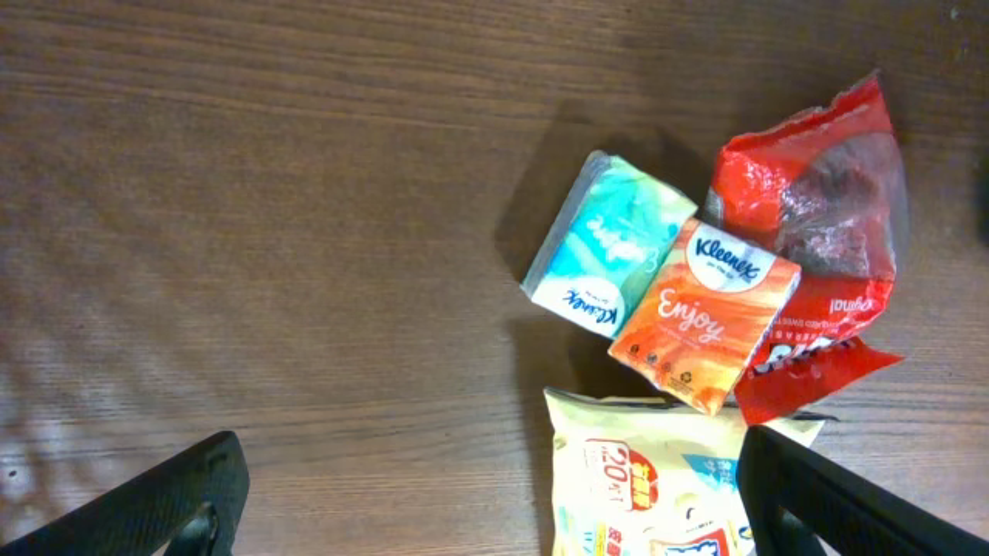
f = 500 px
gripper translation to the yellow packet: right by 7.2 cm, then down by 12.6 cm, then forward by 9.5 cm
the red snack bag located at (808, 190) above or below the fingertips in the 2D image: above
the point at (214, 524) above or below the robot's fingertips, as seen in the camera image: below
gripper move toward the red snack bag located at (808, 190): right by 13.6 cm, then up by 1.2 cm, then forward by 14.1 cm
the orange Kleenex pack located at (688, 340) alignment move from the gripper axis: right by 8.5 cm, then down by 4.8 cm
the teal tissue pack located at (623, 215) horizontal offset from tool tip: right by 5.7 cm
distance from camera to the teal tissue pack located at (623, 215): 22.5 cm
